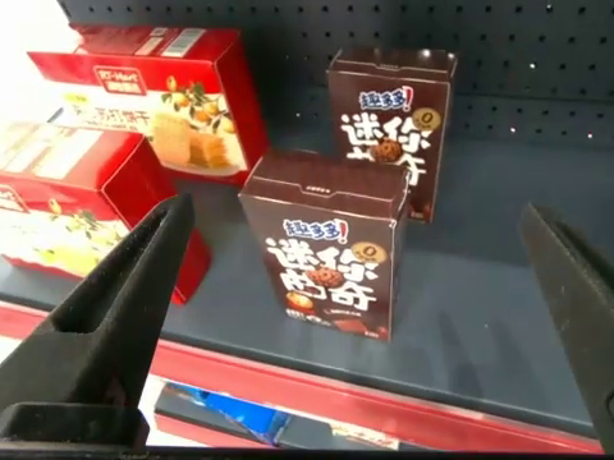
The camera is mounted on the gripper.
closest between pixel (x=209, y=92) and pixel (x=278, y=196): pixel (x=278, y=196)
lens-to-pixel (x=514, y=202) distance (centimetres): 40.2
lens-to-pixel (x=303, y=237) distance (centimetres): 24.6
Distance (pixel (x=209, y=92), pixel (x=278, y=196)) (centimetres): 17.4
viewer distance to pixel (x=562, y=193) (centimetres): 40.1
pixel (x=608, y=30) depth (from camera) (centimetres): 35.2
estimated 3D distance, pixel (x=514, y=202) to pixel (x=562, y=193) (centimetres): 4.8
pixel (x=413, y=169) to pixel (x=303, y=237) straight line (centimetres): 15.2
